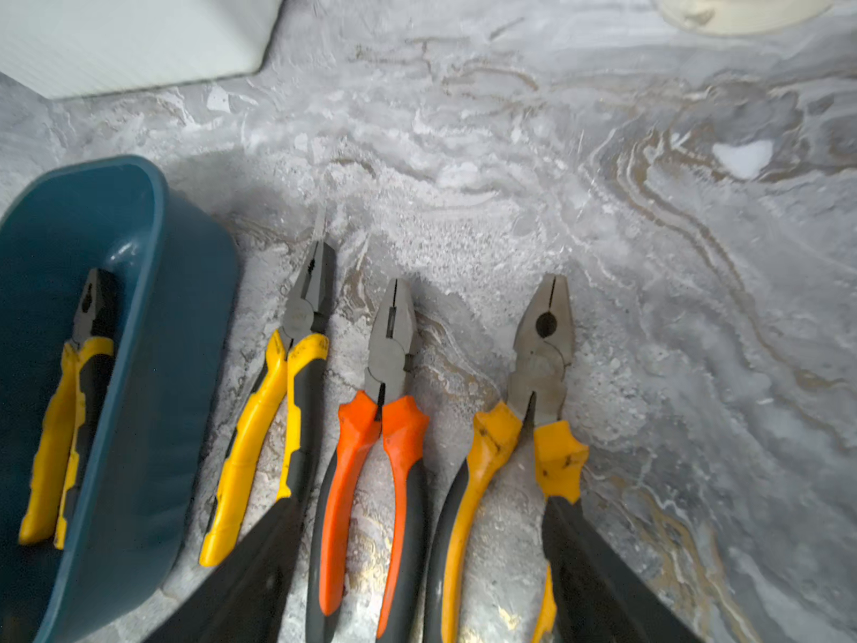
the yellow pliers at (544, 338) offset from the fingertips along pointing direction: 0.070 meters.
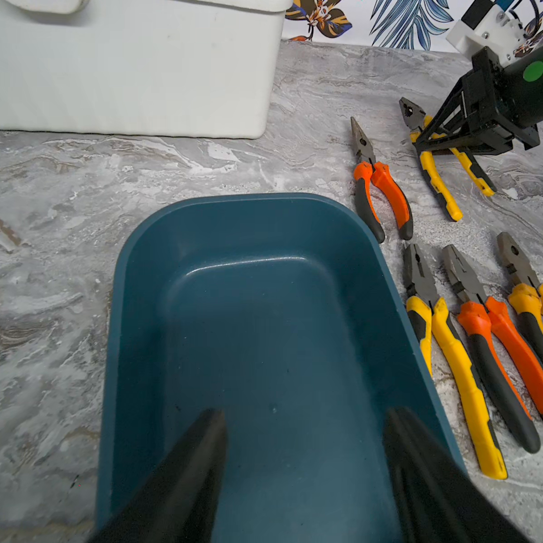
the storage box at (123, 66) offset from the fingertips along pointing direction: 0.211 meters.
